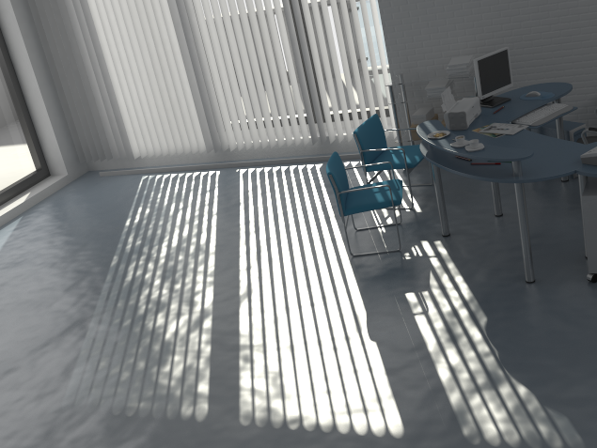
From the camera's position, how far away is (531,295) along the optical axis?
210 inches

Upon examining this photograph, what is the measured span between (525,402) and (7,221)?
257 inches

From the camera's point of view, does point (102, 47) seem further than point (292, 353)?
Yes

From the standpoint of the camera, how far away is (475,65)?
6.50 metres

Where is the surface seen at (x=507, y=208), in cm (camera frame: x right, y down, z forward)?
(167, -12, 666)

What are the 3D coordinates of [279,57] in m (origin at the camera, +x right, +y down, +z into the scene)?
(-0.19, -1.72, 8.60)

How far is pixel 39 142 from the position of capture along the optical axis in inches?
393

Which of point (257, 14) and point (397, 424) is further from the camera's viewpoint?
point (257, 14)

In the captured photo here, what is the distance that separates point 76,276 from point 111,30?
3203 mm

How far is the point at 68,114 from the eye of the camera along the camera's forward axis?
9.95m

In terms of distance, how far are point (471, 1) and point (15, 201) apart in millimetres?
5423

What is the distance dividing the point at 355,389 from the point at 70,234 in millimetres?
4471

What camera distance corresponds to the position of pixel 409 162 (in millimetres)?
6951

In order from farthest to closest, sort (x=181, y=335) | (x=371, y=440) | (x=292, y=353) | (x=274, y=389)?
(x=181, y=335) → (x=292, y=353) → (x=274, y=389) → (x=371, y=440)

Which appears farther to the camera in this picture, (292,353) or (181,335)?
(181,335)

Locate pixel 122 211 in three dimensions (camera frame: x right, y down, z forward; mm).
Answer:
(-1818, -127, 8621)

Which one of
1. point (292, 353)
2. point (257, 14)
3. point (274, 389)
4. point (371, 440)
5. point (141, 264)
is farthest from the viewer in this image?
point (257, 14)

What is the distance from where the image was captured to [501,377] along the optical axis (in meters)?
4.60

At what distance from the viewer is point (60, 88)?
985 centimetres

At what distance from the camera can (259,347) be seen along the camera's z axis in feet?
17.9

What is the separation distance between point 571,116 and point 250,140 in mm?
3429

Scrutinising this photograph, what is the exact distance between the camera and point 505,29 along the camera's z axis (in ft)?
24.6

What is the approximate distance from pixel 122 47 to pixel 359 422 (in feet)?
20.2
